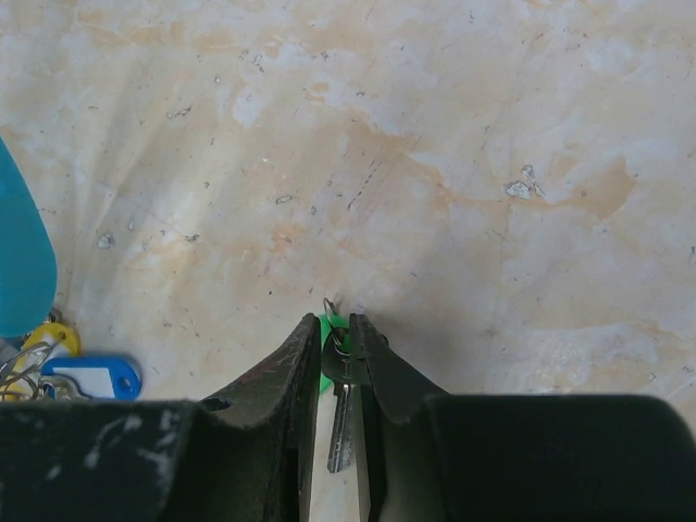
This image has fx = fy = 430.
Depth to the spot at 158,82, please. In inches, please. around 7.2 inches
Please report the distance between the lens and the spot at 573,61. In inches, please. around 5.6 inches
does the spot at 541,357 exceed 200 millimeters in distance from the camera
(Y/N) N
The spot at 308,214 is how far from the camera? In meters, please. around 0.163 meters
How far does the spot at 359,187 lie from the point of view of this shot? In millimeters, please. around 159 millimeters
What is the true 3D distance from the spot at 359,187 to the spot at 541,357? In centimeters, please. around 8.6 centimeters
